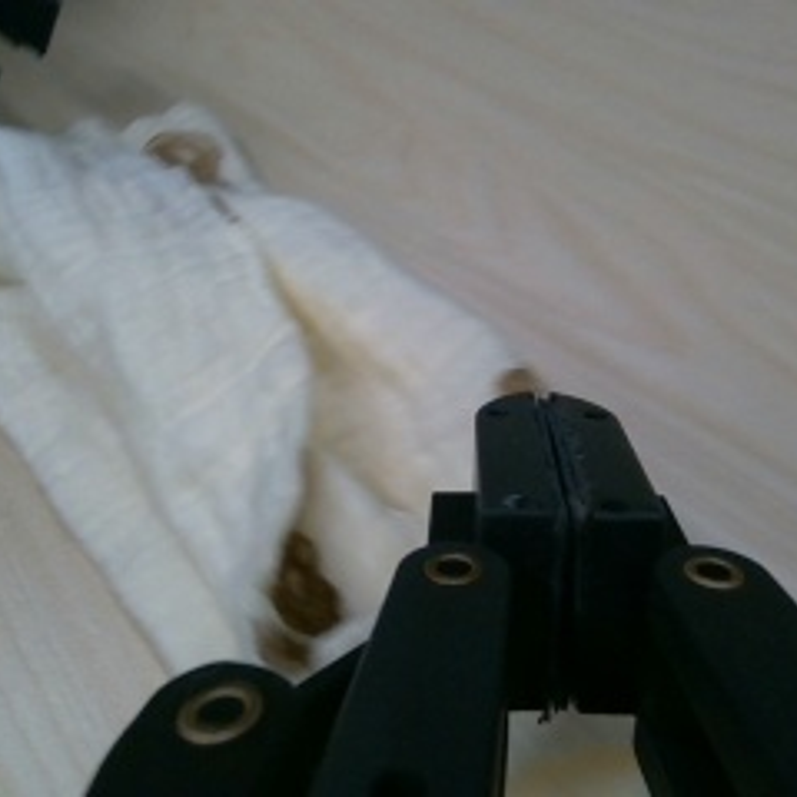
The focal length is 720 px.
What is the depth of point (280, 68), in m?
0.271
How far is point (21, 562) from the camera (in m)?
0.161
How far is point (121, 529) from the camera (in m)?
0.163
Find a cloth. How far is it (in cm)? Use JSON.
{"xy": [230, 383], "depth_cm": 15.9}
